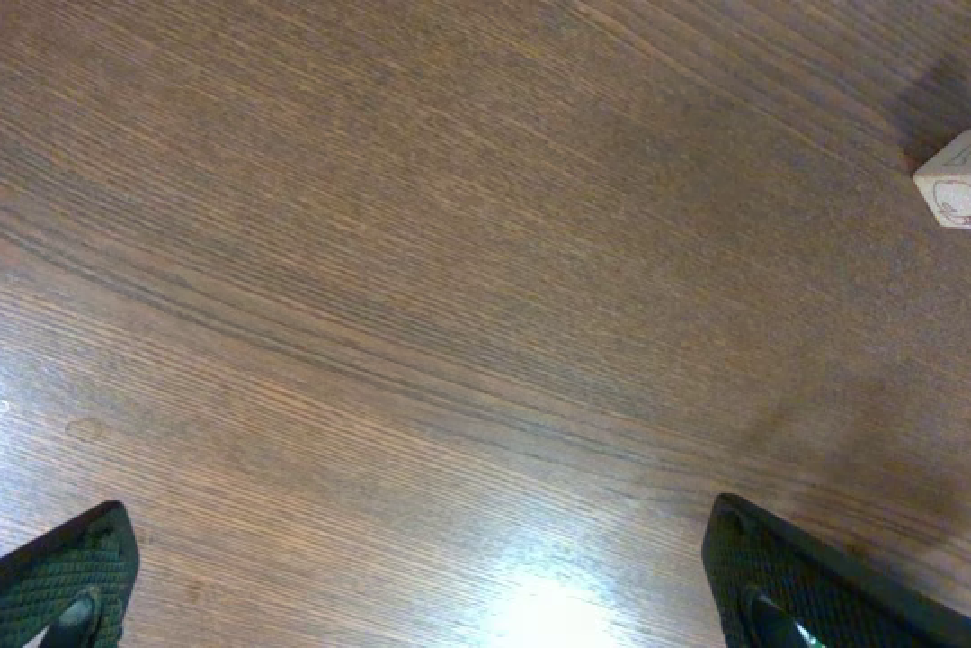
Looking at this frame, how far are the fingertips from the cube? 270 millimeters
